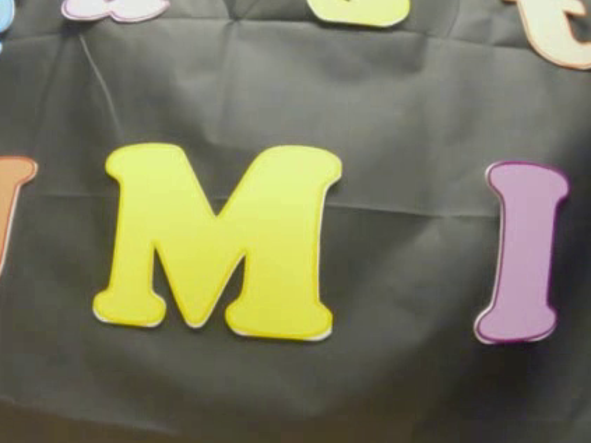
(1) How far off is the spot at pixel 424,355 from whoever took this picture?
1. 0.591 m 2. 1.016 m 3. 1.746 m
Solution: 1.
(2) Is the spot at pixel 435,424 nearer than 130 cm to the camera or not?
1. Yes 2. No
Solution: 1.
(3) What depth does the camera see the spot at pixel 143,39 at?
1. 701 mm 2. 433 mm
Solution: 1.
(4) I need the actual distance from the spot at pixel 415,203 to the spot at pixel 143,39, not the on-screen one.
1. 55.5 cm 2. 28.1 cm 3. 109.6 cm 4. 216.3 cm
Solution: 1.
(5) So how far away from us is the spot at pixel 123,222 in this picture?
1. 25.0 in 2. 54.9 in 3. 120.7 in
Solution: 1.
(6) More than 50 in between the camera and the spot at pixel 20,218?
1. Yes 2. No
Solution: 2.
